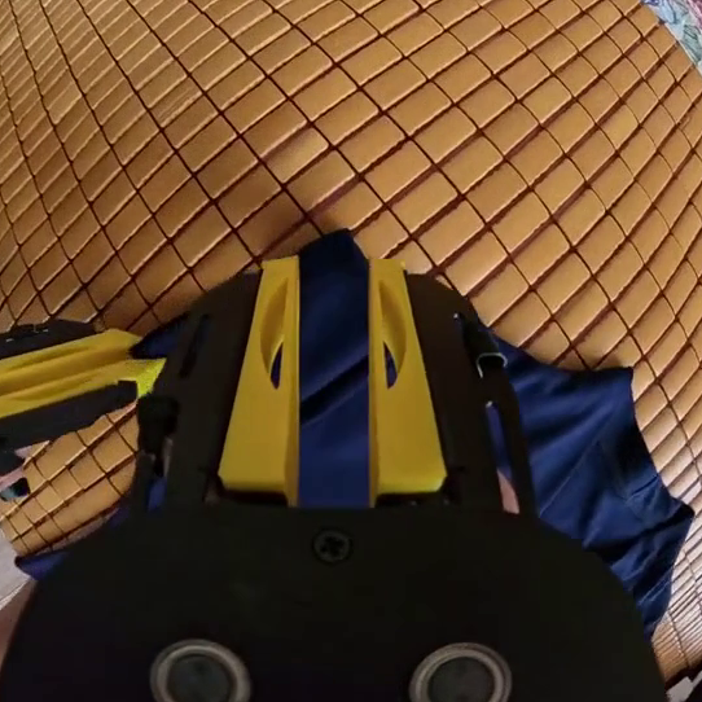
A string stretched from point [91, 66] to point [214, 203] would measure 27.2 cm.
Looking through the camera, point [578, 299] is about 28.3 cm away.
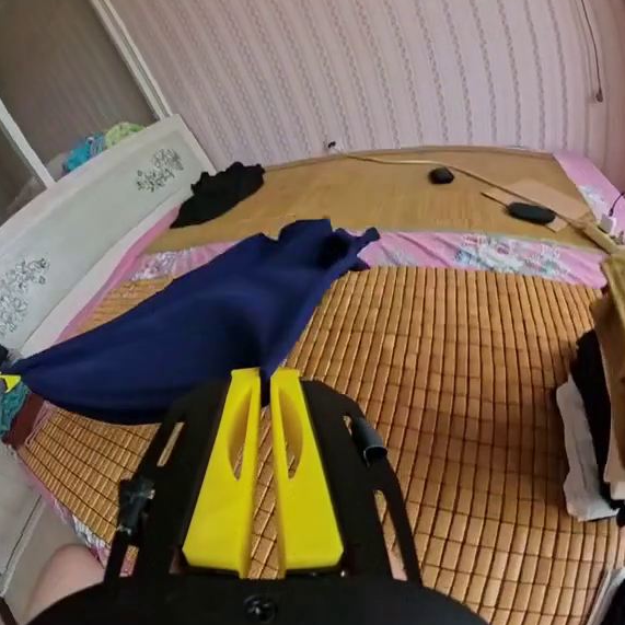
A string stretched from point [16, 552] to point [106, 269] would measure 181.8 cm.
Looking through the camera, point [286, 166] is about 190.7 cm away.
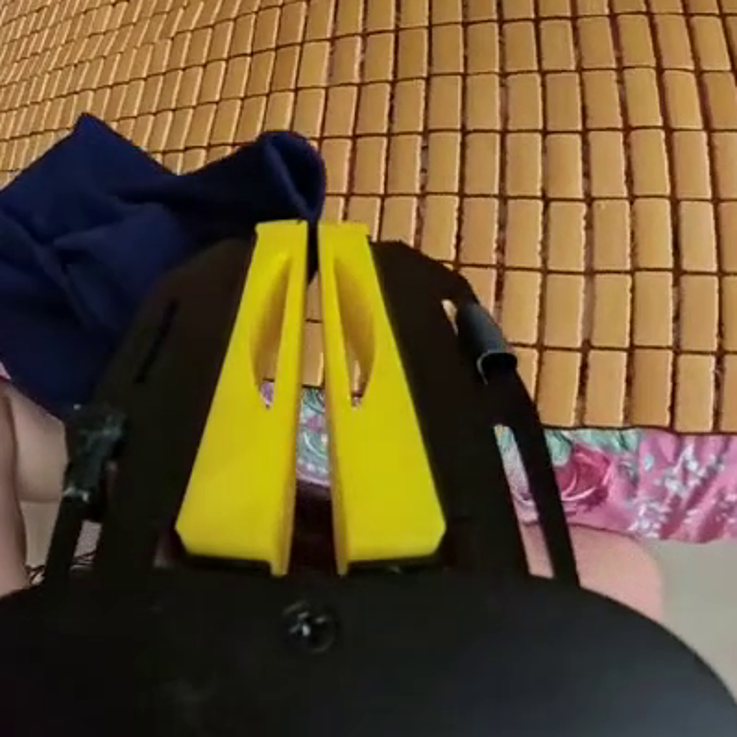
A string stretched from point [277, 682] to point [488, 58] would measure 36.8 cm.
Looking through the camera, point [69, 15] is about 49.4 cm away.
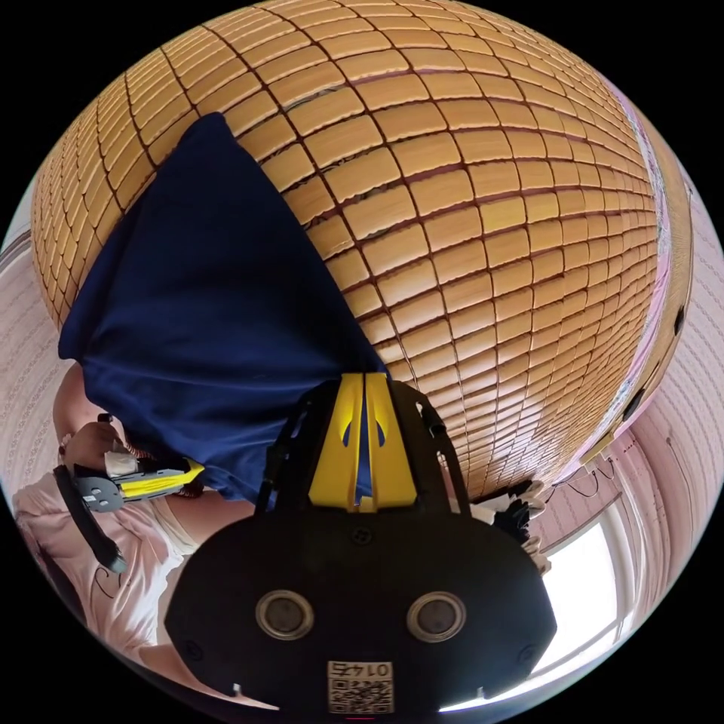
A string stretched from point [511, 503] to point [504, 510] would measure 3.2 cm.
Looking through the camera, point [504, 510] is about 47.7 cm away.
